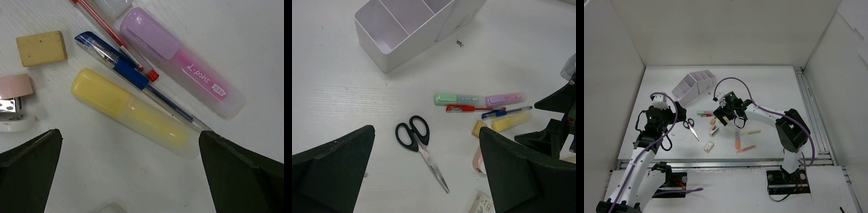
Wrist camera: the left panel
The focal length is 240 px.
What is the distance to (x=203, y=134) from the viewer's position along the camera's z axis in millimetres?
144

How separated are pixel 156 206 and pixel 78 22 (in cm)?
17.2

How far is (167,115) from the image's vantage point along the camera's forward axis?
19.2cm

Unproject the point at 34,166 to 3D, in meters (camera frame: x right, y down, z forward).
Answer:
(-0.051, 0.028, 0.109)

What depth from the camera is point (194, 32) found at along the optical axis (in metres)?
0.188

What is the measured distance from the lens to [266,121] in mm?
211

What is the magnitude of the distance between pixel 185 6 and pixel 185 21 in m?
0.012

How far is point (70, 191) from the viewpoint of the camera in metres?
0.205

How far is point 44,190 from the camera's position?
4.80 inches

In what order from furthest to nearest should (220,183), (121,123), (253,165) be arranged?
(121,123) → (220,183) → (253,165)

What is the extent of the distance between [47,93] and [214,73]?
0.438 feet

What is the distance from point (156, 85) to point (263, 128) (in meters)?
0.103

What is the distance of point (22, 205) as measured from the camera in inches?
3.84

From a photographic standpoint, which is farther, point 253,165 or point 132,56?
point 132,56

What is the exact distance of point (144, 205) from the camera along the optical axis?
216 mm

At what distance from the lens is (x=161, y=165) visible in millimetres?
209

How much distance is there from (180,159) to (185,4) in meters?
0.129

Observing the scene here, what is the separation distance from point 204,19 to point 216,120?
8.4 centimetres

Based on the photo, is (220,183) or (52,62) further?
(52,62)

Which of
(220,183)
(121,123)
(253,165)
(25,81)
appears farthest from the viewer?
(121,123)

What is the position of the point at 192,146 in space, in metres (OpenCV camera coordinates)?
(0.043, 0.034, 0.203)

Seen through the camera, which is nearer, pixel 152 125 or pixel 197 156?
pixel 152 125

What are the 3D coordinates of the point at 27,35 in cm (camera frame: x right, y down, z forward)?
(-8.8, -5.5, 17.4)
